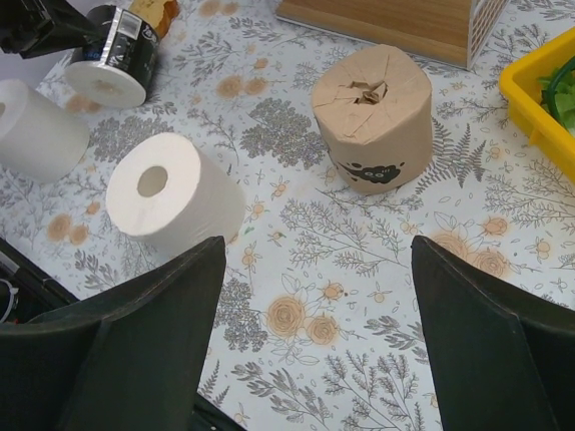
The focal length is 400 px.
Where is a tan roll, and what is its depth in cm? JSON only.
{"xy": [372, 115], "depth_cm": 33.9}
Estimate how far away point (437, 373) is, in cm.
11.6
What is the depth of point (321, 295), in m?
0.400
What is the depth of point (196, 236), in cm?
40.2
